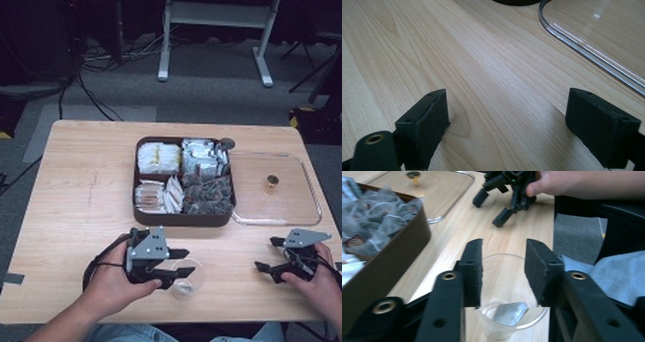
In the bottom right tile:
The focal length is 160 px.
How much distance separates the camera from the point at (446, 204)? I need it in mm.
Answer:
359 mm or so.
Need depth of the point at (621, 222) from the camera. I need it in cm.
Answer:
Roughly 34.1 cm.
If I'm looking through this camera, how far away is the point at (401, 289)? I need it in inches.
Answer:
8.7 in or so.
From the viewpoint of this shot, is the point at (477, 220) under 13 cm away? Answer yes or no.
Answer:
no
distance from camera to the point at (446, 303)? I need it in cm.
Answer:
It's roughly 5.8 cm from the lens.
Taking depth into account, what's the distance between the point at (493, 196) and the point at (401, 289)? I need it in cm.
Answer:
Looks like 29.2 cm.
